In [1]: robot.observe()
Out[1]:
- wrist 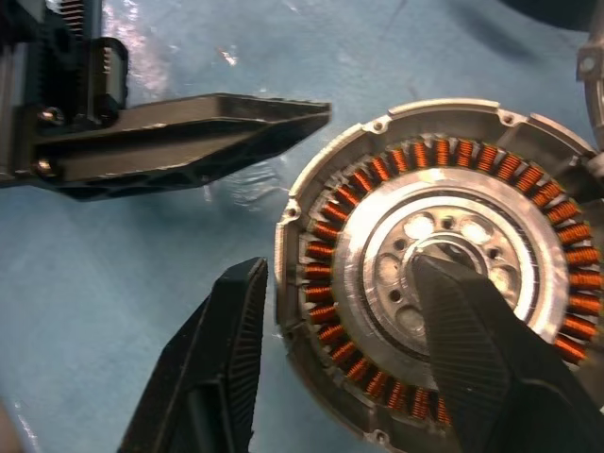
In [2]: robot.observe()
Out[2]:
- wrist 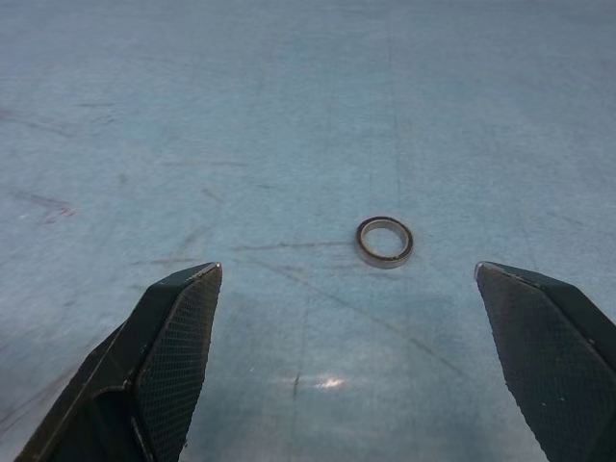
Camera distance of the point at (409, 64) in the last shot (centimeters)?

25.8 cm

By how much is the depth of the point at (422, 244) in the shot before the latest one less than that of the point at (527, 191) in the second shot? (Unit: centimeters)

6.8 cm

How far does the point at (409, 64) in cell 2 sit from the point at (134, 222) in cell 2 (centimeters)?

20.5 cm

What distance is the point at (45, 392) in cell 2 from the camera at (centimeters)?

11.7 cm

